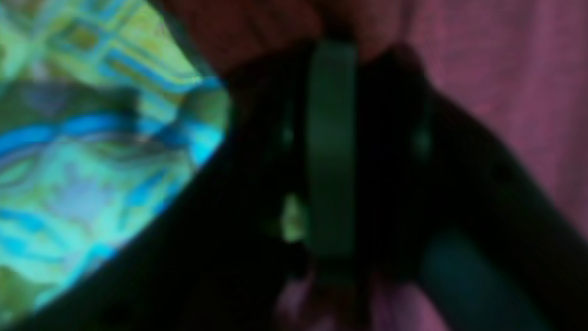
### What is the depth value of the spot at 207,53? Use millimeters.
135 mm

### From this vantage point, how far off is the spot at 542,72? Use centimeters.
14.6 cm

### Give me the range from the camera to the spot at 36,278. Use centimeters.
15.4 cm

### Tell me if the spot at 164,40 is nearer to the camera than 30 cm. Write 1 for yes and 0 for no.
1

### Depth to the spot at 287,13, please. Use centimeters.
12.3 cm

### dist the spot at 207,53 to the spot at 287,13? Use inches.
0.9 in

